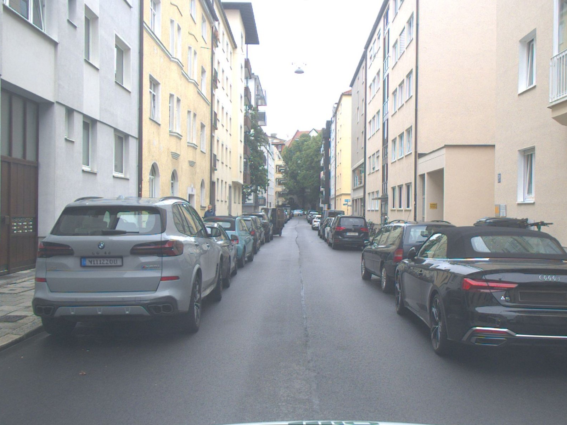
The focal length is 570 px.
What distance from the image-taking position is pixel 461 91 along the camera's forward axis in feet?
88.9

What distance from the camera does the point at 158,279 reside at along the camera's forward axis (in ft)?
22.5

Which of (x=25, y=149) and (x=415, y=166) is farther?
(x=415, y=166)

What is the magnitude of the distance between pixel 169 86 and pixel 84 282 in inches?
790

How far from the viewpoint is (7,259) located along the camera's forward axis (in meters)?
12.1

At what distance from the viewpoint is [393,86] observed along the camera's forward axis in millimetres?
34860

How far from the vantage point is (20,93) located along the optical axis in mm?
12390

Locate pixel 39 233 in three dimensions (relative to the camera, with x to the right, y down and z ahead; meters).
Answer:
(-5.67, 0.46, 13.52)

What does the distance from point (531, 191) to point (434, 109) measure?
12.9m

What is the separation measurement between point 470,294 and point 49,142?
11.1 m

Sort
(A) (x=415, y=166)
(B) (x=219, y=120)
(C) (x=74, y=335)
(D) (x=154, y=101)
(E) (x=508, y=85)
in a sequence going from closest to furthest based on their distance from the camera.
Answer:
(C) (x=74, y=335)
(E) (x=508, y=85)
(D) (x=154, y=101)
(A) (x=415, y=166)
(B) (x=219, y=120)

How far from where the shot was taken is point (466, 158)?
2218cm

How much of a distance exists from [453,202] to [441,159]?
1.86m

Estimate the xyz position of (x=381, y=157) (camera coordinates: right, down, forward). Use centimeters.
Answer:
(682, -369, 3966)

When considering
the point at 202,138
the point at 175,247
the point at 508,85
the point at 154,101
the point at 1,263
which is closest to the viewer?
the point at 175,247

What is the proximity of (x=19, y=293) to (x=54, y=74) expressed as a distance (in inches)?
217

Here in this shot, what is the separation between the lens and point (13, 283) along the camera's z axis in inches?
448

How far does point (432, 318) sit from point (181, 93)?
22.8 meters

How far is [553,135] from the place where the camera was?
13161 millimetres

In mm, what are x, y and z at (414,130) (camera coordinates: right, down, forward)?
(6561, -3924, 28321)

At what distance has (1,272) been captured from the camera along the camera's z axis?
11.9m

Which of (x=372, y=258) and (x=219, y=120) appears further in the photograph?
(x=219, y=120)

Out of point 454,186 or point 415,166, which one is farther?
point 415,166
